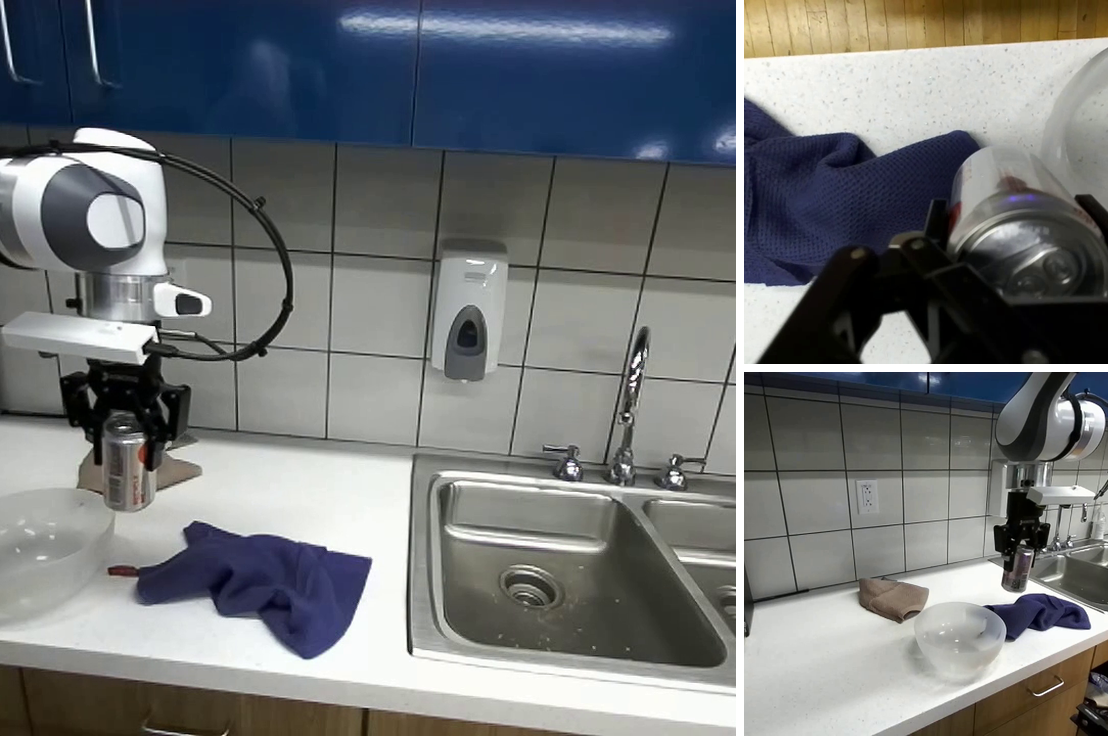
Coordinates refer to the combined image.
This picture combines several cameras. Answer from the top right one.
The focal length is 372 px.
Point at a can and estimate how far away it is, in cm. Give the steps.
Position in the image: (1035, 242)
Edge pixels: (949, 222), (1094, 222)
Size in pixels = 1094 − 949 = 145 px
Physical size ≈ 5.2 cm
Distance from the camera = focal length × physical size ÷ size in pixels = 372 × 5.2 ÷ 145 = 13.3 cm
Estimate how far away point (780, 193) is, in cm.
32.9
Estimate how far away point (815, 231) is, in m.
0.324
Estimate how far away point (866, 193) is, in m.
0.314
